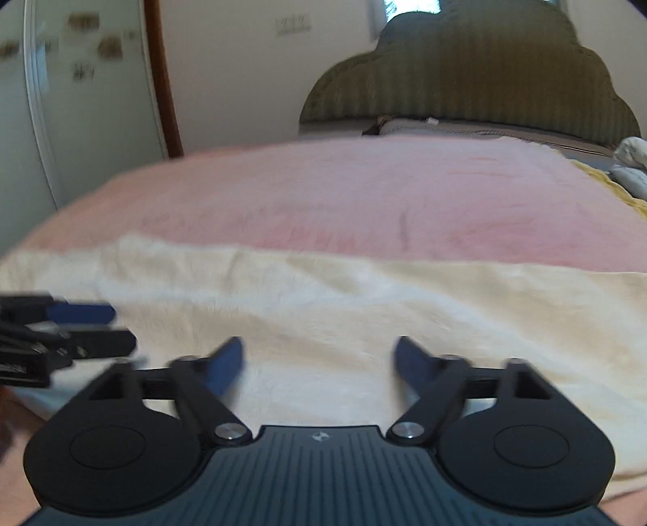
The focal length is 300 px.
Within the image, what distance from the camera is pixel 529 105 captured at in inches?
41.94

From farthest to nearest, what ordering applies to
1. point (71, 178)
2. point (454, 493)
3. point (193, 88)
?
point (193, 88)
point (71, 178)
point (454, 493)

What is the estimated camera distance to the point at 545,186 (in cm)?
42.5

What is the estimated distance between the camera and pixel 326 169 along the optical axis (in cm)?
55.1

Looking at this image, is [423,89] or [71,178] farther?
[423,89]

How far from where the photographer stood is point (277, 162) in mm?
626

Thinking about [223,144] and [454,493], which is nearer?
[454,493]

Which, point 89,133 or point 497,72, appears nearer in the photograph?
point 89,133

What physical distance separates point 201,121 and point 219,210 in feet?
4.282

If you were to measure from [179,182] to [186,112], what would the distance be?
3.646 feet

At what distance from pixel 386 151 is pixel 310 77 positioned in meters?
0.922

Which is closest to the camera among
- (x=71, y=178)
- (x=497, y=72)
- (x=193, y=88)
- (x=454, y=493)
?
(x=454, y=493)

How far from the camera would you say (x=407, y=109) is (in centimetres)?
121.2

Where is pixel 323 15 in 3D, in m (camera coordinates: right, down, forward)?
(0.007, -1.200, 1.039)

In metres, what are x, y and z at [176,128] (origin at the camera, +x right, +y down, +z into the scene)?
(-0.821, -0.816, 1.433)

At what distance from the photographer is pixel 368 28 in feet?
3.460

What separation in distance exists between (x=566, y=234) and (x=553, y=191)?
163mm

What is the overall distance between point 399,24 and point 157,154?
1389 mm

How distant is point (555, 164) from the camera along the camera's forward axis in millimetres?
521

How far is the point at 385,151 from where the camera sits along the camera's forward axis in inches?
24.50

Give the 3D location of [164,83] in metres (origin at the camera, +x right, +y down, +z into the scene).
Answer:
(-0.864, -1.034, 1.261)

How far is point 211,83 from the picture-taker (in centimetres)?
128.5

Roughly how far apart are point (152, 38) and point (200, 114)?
59.4cm
